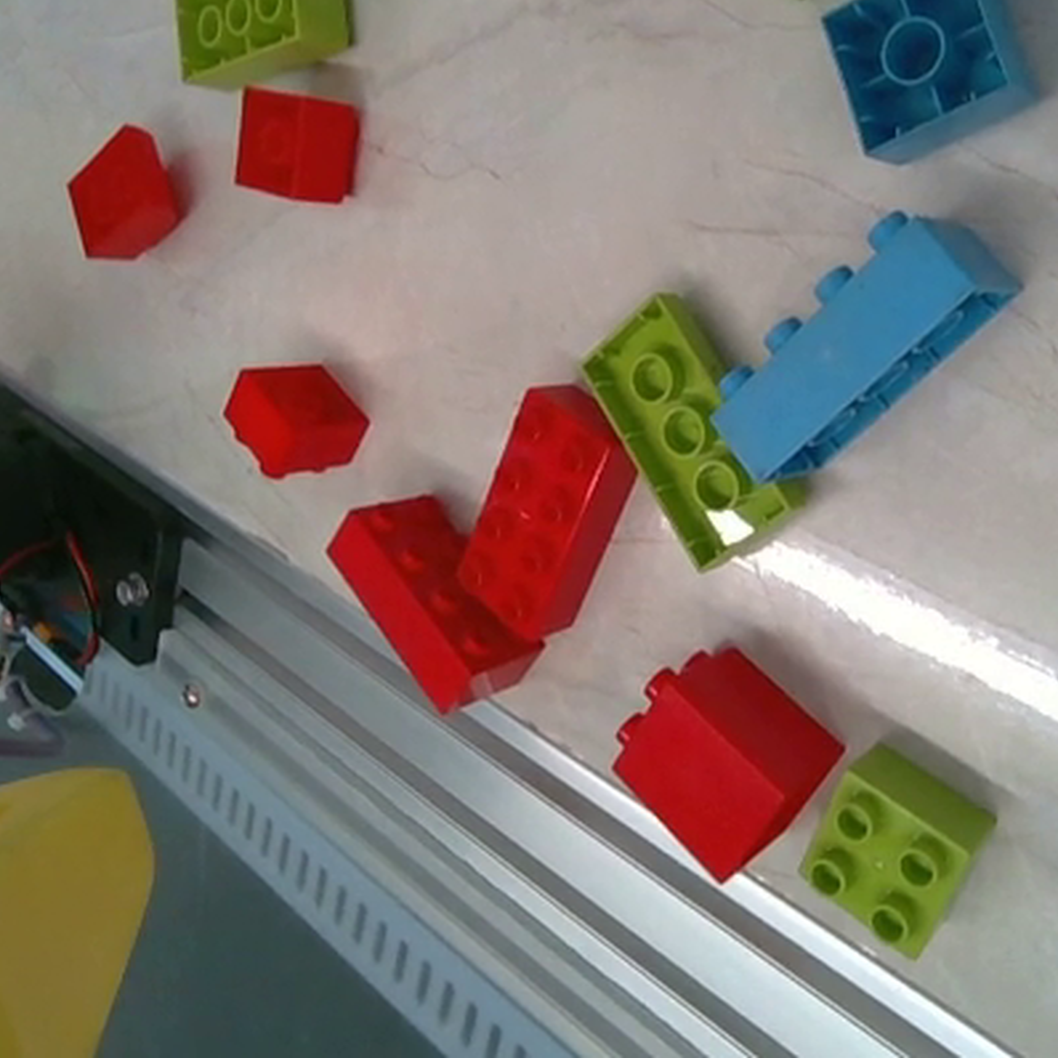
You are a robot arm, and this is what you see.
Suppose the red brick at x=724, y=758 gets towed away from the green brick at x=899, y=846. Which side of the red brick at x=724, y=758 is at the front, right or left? Left
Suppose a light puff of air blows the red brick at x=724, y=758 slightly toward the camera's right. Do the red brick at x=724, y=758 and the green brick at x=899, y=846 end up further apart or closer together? Closer together
